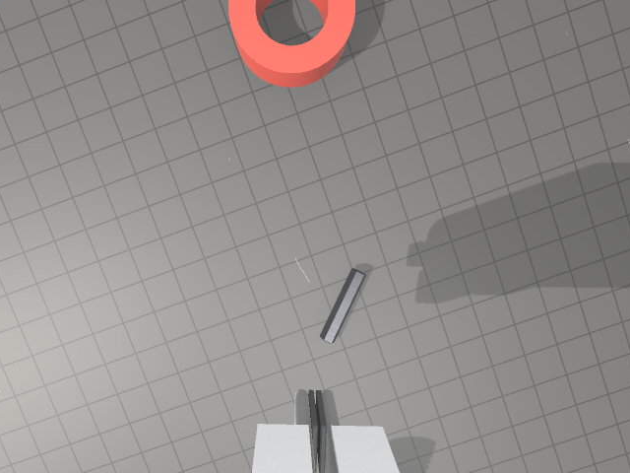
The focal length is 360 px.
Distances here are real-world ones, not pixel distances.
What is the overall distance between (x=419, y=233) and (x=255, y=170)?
0.089 metres

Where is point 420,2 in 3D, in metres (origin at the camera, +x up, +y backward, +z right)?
(0.113, -0.181, 0.050)

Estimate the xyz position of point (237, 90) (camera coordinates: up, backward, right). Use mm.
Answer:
(73, -177, -39)

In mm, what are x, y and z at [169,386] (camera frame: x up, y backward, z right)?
(-79, -186, -77)

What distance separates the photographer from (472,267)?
194mm

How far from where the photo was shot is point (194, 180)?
178mm

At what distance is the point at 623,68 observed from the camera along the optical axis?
0.632 feet

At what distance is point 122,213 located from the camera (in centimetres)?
17.6

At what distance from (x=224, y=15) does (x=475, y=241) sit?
168mm

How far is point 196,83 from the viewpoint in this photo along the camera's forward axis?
0.574 ft

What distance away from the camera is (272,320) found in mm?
187

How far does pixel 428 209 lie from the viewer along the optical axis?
190mm

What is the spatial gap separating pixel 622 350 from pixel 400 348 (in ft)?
0.377

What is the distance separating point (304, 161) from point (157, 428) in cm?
16.1

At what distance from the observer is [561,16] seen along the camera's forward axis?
0.188m

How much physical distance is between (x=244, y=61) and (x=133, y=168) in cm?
7.6

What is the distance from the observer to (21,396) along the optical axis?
7.05 inches
